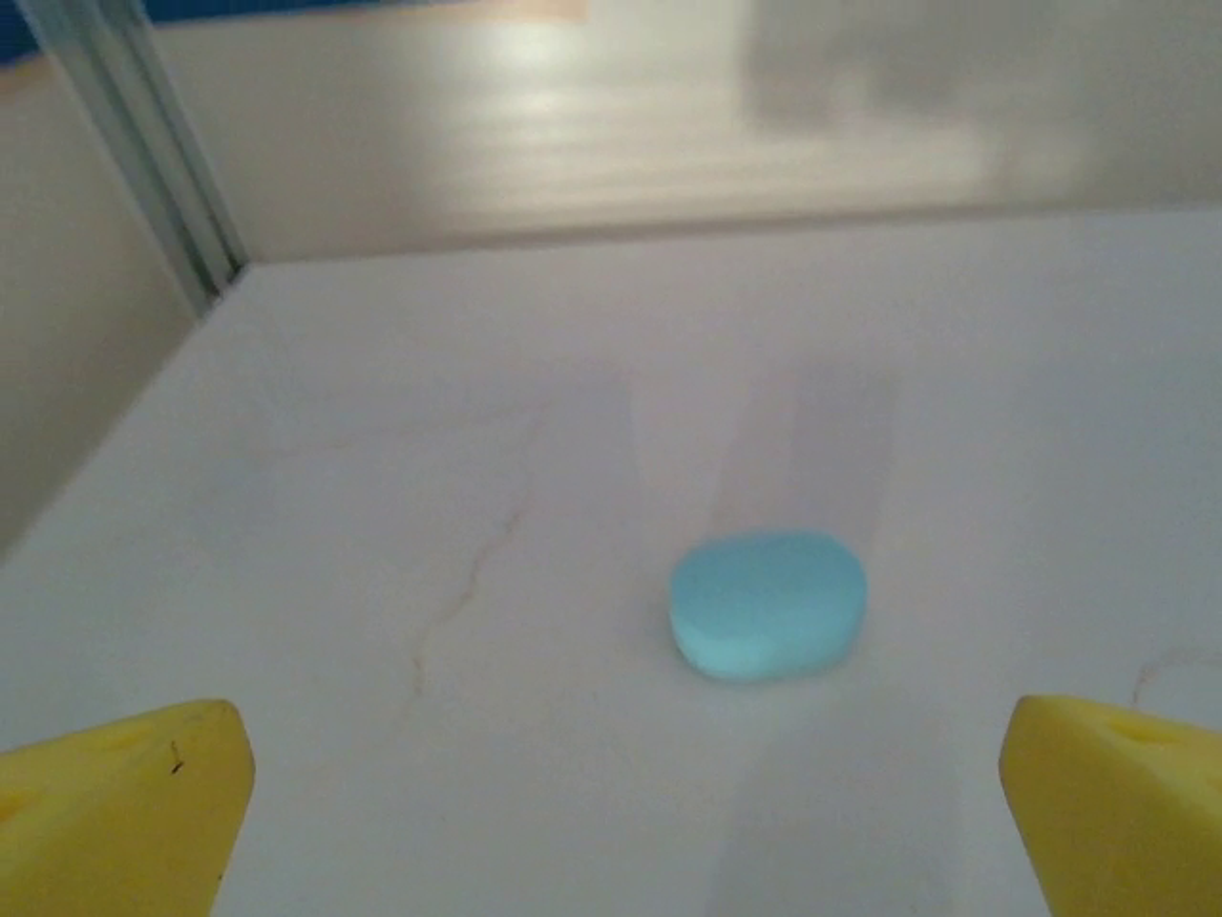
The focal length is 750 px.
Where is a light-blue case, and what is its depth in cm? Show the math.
Position in the image: (768, 604)
Endpoints: (670, 613), (868, 599)
Size in pixels = √((868 − 670)² + (613 − 599)²) = 198 px
Physical size ≈ 5.7 cm
Distance = focal length × physical size / size in pixels = 750 × 5.7 / 198 = 21.6 cm
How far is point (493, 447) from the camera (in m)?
0.318
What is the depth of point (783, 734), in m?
0.213
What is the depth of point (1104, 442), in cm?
28.7
